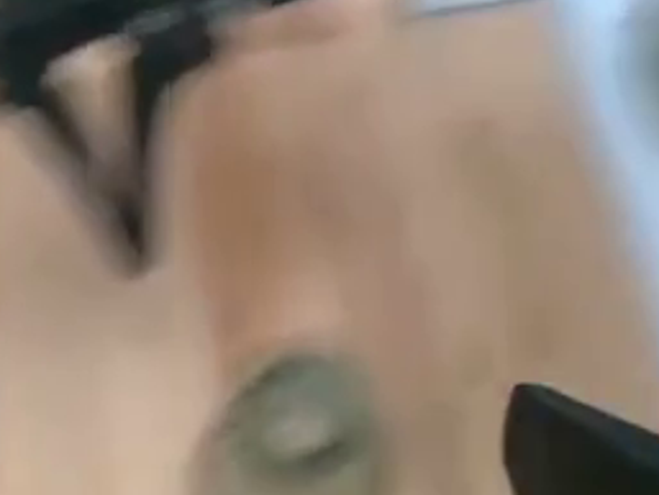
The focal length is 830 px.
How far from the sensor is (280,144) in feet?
1.16

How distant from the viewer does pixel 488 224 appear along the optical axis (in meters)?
0.34

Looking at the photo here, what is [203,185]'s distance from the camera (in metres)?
0.34

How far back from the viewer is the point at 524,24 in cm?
38.5

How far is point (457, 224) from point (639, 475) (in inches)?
10.13

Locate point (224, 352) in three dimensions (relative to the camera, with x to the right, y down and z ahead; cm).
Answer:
(-4.0, 3.9, 31.1)

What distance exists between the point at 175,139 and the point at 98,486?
0.480 ft

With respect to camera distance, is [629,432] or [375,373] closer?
[629,432]

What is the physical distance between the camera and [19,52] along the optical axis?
9.21 inches

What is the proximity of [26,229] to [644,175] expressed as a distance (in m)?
0.23

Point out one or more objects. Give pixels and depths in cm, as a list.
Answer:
- holder [296, 460]: 29.6 cm

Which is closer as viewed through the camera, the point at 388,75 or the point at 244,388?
the point at 244,388

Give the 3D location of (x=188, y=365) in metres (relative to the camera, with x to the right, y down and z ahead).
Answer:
(-0.053, 0.044, 0.308)

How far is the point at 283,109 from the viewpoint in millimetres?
360

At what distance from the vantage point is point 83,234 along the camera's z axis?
32.9 centimetres

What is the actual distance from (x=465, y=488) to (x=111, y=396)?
0.13 m

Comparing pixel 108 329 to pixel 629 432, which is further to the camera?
pixel 108 329

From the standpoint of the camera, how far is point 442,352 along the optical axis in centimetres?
31.7
